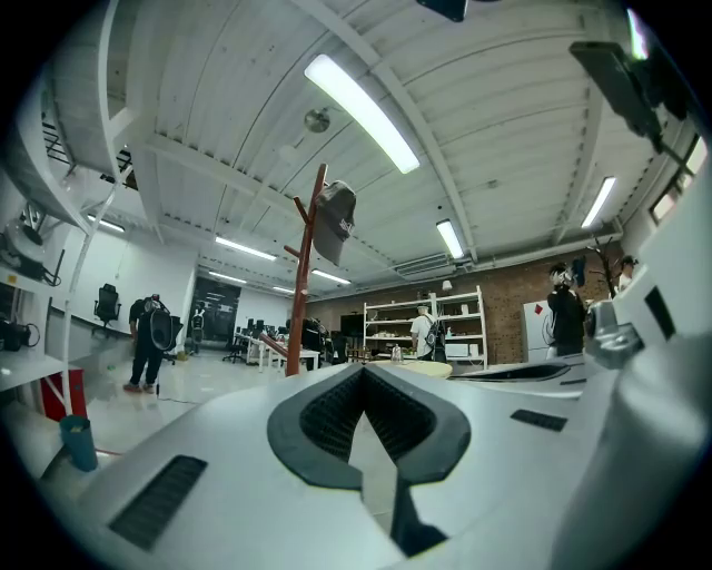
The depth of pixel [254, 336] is 340 centimeters.
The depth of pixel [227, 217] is 201 centimeters.
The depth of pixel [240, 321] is 358 centimeters.
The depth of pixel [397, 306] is 335 centimeters.
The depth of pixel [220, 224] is 217 centimeters.
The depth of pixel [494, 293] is 252 centimeters.
